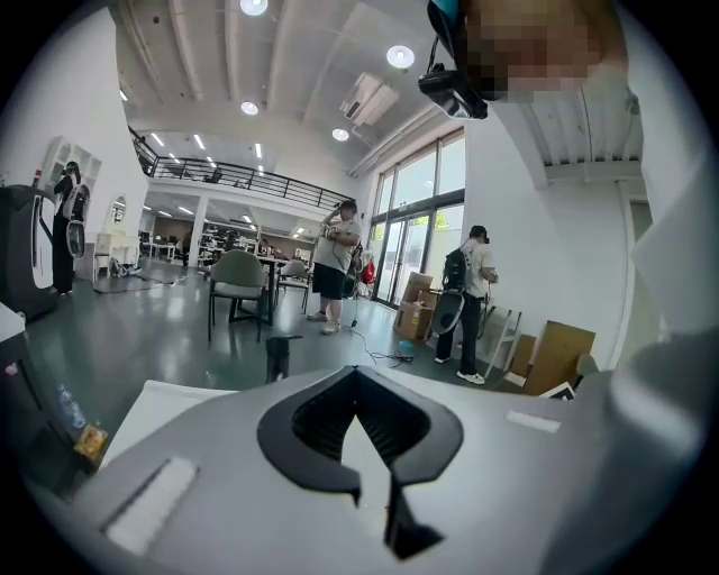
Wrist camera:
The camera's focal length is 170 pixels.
Q1. Depth to the hall near 338,264, please. (Unit: feet)
A1. 6.4

Q2. Please report the distance between the lens and the spot at pixel 504,285. (Unit: feet)
A2. 6.0

Q3. How far is the spot at pixel 403,206 from where the picture was taken? (Unit: feet)
A3. 13.8

Q4. Find the difference in distance from the camera, the spot at pixel 425,245 versus the spot at pixel 455,345. (Unit: feet)
A4. 5.2

Q5. Measure how far the spot at pixel 467,224 and the spot at pixel 425,245 are from each other. (Unit: feet)
A5. 3.9

Q6. How far from the camera would you say the spot at pixel 467,224 is? (Unit: feet)
A6. 7.8

Q7. What is the depth value of the spot at pixel 345,149? (Unit: feet)
A7. 18.4

